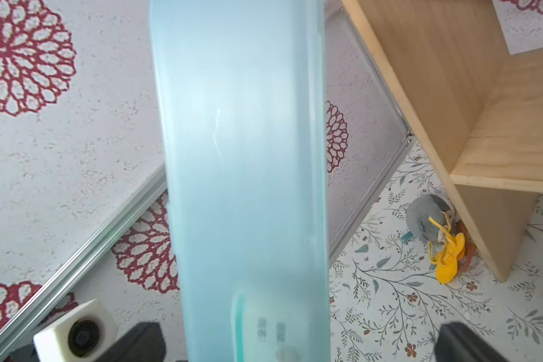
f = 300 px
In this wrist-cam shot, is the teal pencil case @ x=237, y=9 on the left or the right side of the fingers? Left.
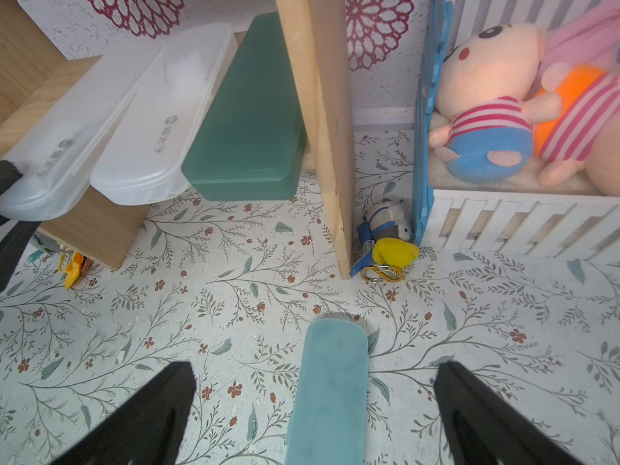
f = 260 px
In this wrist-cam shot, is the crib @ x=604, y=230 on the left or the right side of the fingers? Right.
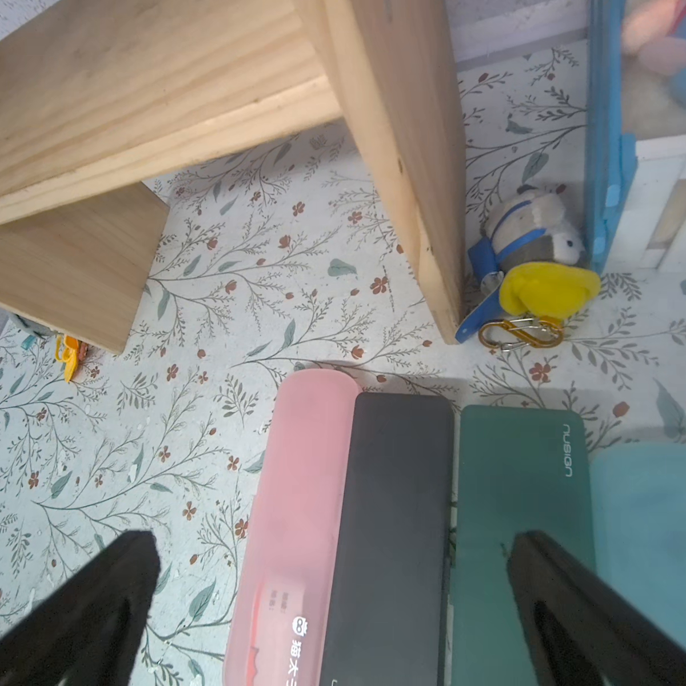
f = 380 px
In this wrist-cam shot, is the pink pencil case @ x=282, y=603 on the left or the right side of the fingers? Left.
